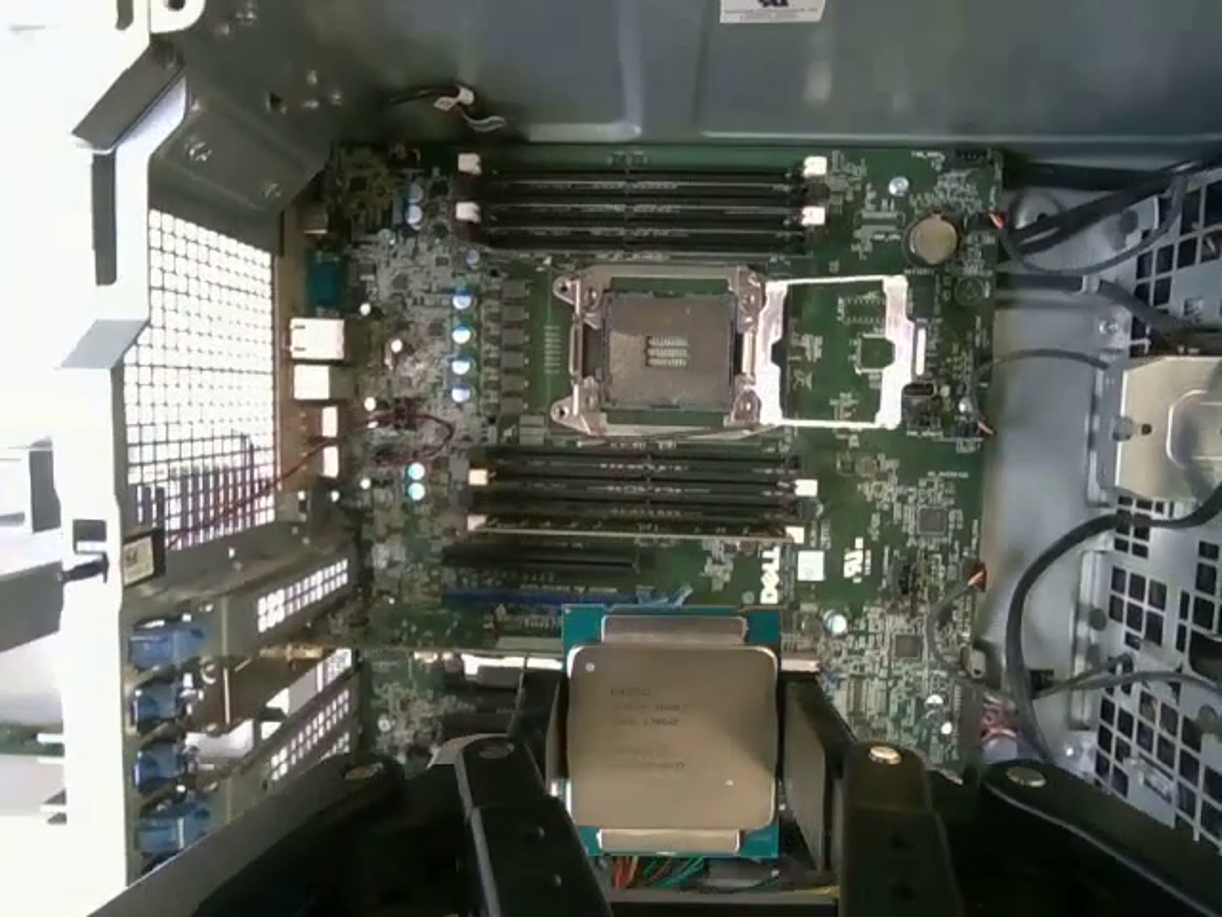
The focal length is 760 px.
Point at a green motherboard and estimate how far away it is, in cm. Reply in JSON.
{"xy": [663, 377], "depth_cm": 33.9}
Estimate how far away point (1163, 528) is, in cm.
28.2
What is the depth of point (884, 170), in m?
0.329
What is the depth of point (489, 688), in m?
0.351
